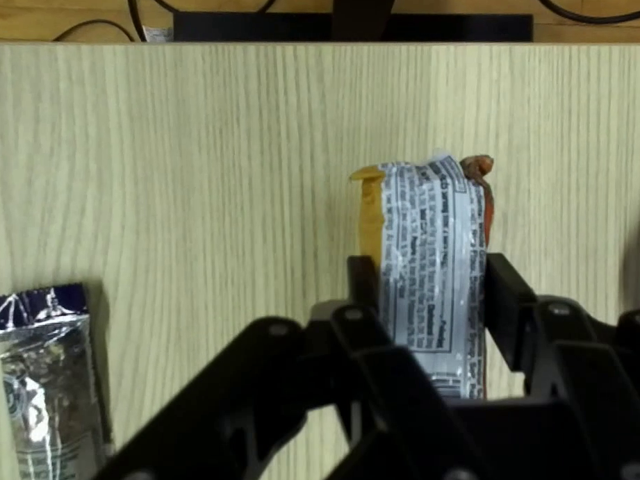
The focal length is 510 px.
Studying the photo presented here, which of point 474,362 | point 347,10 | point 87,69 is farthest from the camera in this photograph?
point 347,10

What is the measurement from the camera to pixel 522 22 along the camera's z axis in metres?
0.879

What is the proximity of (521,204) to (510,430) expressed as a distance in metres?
0.171

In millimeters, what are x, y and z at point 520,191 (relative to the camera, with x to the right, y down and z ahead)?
(95, -23, 239)

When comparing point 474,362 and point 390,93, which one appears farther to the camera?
point 390,93

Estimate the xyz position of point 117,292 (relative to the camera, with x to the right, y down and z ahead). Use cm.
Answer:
(-9.5, 2.5, 24.2)

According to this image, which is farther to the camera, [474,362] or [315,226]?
[315,226]

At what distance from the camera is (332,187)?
0.783 feet

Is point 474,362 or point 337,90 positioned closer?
point 474,362

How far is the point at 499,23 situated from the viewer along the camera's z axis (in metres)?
0.881

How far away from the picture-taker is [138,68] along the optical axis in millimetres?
233

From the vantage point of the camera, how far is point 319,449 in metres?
0.249

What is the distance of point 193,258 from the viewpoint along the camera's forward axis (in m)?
0.241

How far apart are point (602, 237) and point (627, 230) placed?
1.2 cm

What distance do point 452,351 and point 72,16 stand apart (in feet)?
3.286

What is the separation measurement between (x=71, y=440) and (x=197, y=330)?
0.071 meters

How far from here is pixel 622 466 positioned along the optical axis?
7.0cm

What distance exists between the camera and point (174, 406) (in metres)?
0.096

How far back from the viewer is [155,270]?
0.241m

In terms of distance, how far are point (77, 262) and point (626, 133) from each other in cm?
26.5

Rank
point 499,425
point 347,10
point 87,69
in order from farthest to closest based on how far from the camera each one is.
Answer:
point 347,10, point 87,69, point 499,425

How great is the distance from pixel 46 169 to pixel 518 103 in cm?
22.0

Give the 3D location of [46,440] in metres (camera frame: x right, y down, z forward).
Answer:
(-0.119, 0.087, 0.226)
